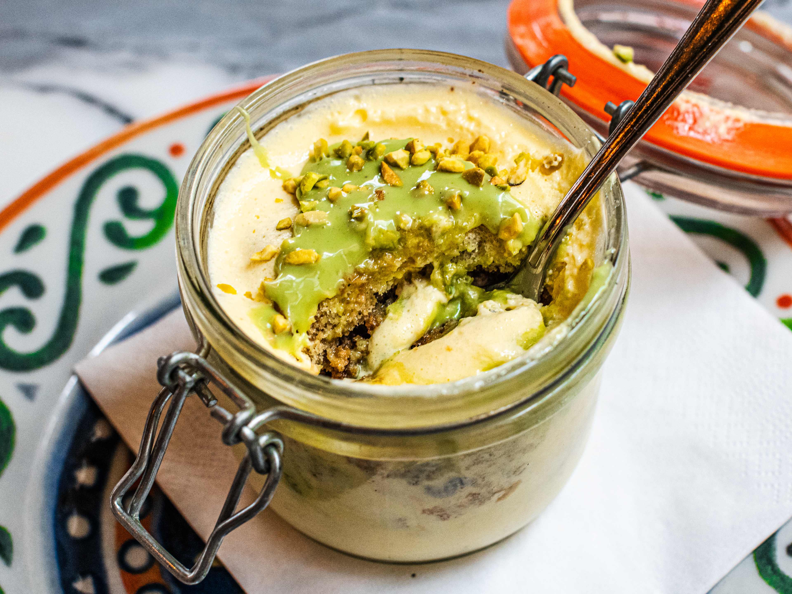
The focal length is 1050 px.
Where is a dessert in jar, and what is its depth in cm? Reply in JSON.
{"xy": [402, 295], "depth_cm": 23.6}
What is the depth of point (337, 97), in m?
0.258
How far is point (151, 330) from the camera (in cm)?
27.6
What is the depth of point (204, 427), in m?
0.258
